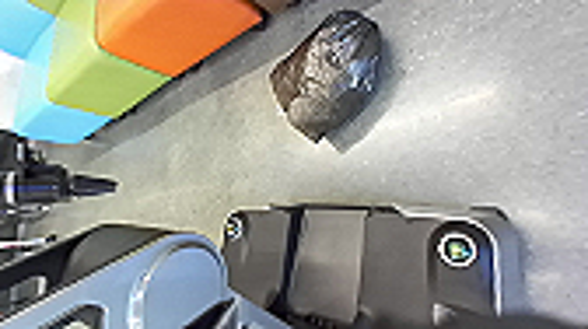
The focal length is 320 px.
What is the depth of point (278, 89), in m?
0.99
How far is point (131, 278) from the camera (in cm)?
26.9
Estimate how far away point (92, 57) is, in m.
1.29
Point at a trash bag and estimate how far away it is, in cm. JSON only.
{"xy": [330, 78], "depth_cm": 86.3}
